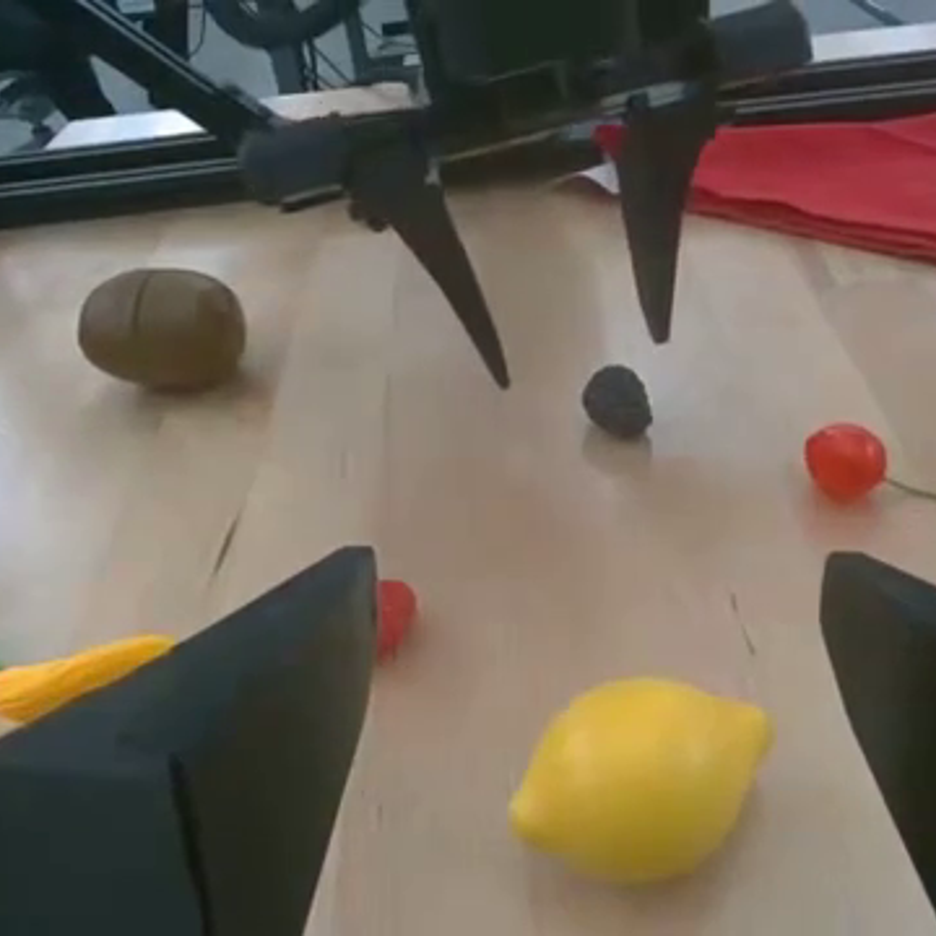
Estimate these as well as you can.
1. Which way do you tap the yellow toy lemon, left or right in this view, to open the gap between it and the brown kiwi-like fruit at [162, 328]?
right
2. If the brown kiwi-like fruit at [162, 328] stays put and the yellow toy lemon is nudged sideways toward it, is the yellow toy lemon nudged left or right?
left
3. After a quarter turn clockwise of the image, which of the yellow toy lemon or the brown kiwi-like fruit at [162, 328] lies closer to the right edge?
the brown kiwi-like fruit
